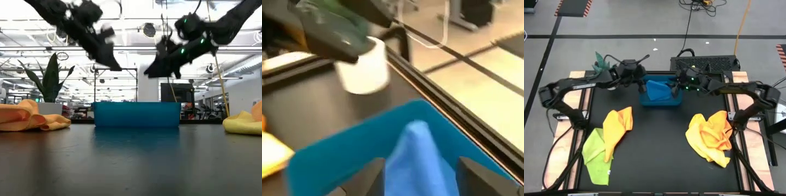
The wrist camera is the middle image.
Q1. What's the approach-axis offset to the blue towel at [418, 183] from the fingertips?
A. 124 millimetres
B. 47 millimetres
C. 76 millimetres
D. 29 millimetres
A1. A

